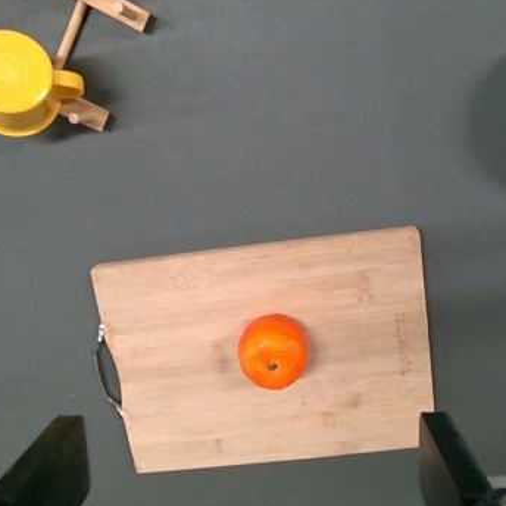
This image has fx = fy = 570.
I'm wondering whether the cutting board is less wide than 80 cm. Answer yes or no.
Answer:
Yes
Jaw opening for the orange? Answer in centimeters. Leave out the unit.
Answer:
6.5
